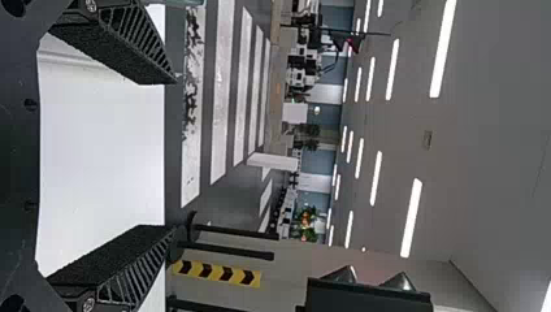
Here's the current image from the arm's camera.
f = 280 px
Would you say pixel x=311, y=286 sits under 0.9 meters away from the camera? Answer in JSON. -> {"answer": false}
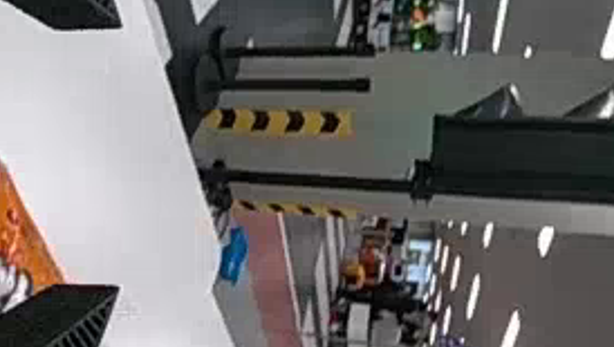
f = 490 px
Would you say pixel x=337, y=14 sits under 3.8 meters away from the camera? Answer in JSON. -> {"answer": false}
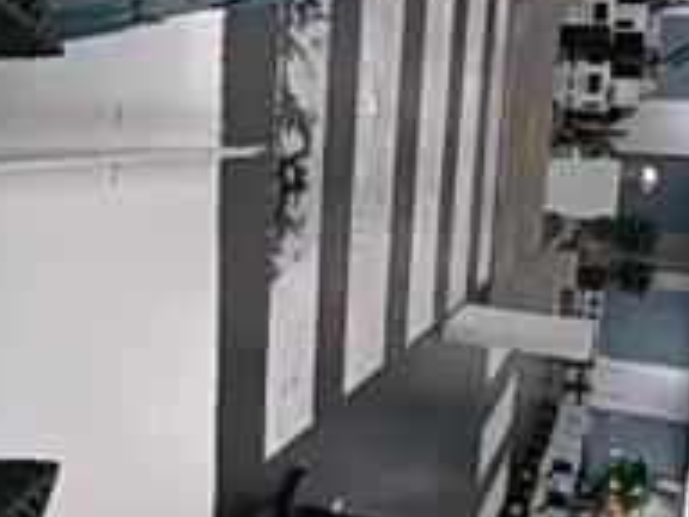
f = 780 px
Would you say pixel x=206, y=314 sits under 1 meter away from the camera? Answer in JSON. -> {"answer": true}
